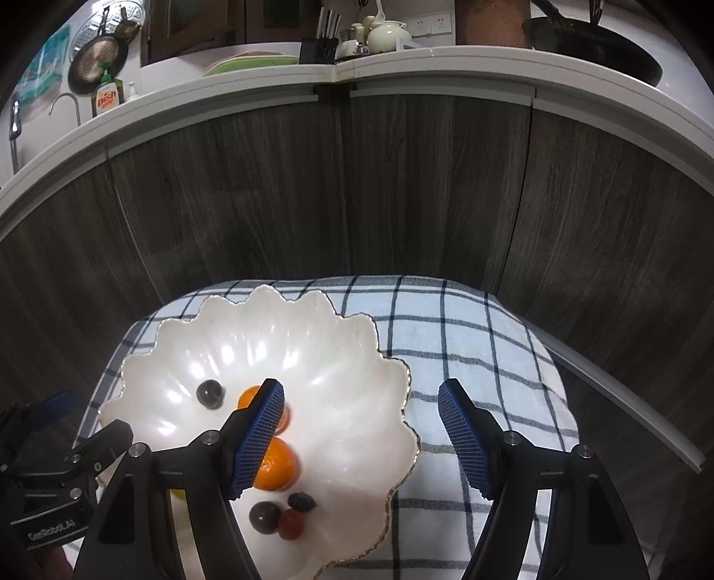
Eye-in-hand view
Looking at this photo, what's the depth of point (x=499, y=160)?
~29.2 centimetres.
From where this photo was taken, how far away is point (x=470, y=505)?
~16.5 centimetres.
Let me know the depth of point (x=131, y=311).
~37.6 centimetres.
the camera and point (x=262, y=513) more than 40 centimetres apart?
No.
